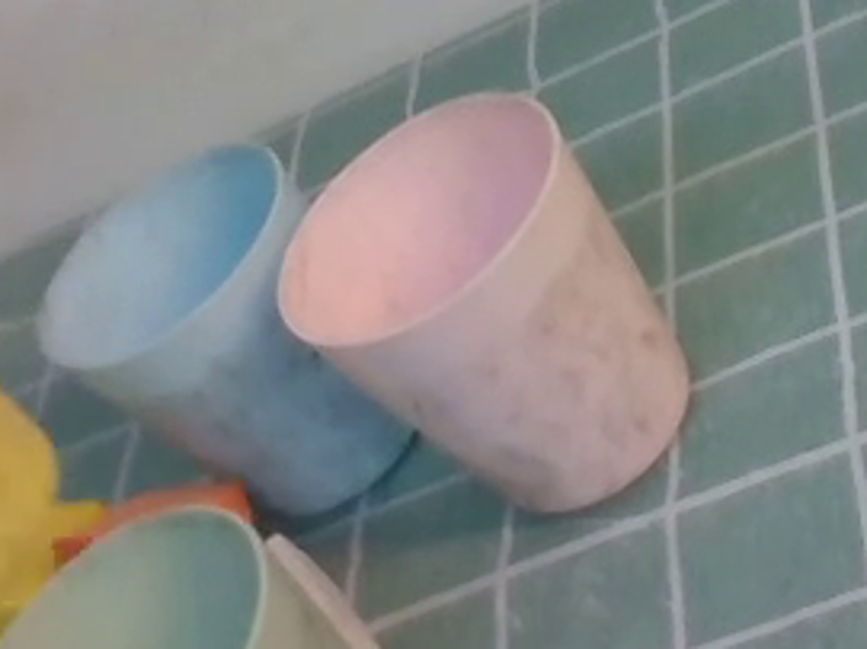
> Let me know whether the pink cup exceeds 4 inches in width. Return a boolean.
False
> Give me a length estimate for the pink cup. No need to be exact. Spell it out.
Four inches.
